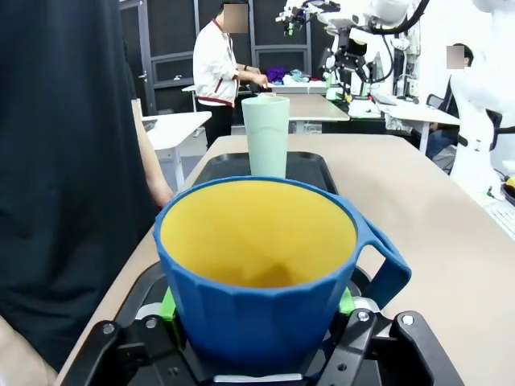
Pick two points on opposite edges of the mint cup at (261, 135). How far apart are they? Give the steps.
Real span ≈ 7.5 cm
Opposite edges: (246, 135), (287, 135)
Span in pixels = 287 − 246 = 41 px
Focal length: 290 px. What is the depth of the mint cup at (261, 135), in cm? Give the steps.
Distance = focal length × real span ÷ span in pixels = 290 × 7.5 ÷ 41 = 53.0 cm
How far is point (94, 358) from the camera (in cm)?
7.4
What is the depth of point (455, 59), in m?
2.03
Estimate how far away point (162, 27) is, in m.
4.49
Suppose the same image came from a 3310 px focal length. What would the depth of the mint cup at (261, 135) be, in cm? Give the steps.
Distance = focal length × real span ÷ span in pixels = 3310 × 7.5 ÷ 41 = 605.5 cm
